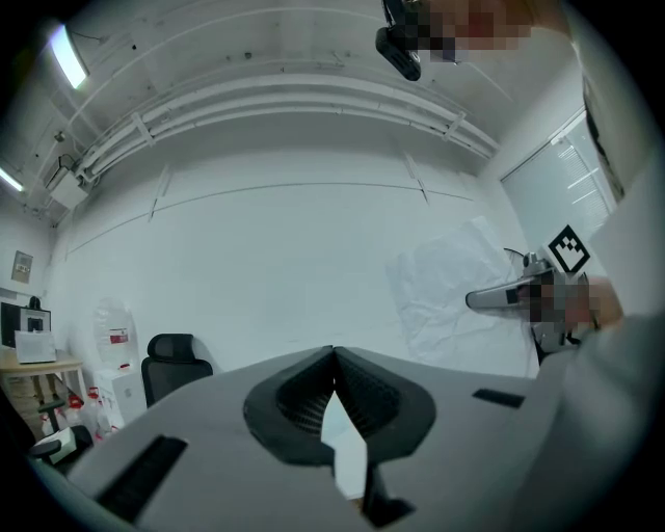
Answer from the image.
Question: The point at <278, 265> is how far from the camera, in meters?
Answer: 0.960

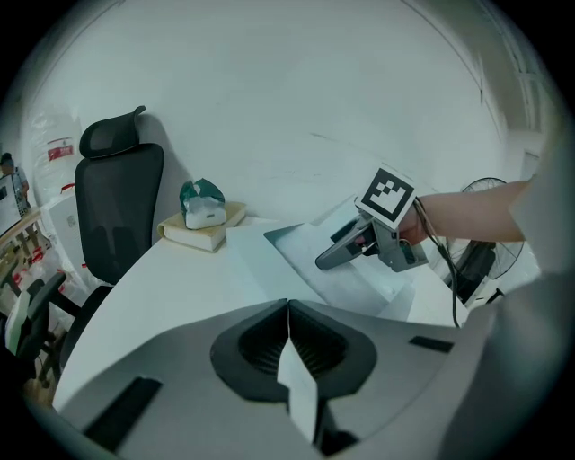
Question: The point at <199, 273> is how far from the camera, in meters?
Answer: 0.231

